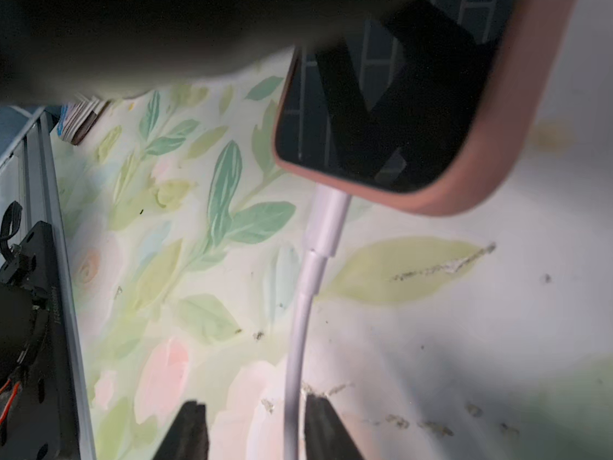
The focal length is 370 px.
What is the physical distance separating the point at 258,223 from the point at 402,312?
83mm

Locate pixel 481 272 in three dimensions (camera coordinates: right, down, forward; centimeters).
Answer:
(5.8, 1.3, 14.1)

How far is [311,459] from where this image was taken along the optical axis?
0.303 ft

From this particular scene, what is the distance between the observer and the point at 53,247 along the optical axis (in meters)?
0.287

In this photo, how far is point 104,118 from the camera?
0.330 m

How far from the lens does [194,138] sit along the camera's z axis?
24.8 centimetres

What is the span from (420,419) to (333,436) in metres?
0.062

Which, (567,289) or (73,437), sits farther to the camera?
(73,437)

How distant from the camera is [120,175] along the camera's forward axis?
0.911 feet

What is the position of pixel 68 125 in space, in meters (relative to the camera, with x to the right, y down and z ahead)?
(-0.232, -0.095, 0.323)

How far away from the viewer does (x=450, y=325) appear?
139 millimetres

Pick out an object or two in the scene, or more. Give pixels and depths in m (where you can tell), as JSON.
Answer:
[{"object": "plug", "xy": [328, 220]}, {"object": "bench", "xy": [454, 346], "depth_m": 0.136}, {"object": "white cable", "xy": [301, 316]}]

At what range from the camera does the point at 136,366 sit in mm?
199

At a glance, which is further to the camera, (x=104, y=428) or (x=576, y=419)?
(x=104, y=428)

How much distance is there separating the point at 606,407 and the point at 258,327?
116 millimetres

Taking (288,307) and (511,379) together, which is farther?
(288,307)

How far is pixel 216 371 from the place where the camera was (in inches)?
6.90

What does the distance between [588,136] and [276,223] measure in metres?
0.122
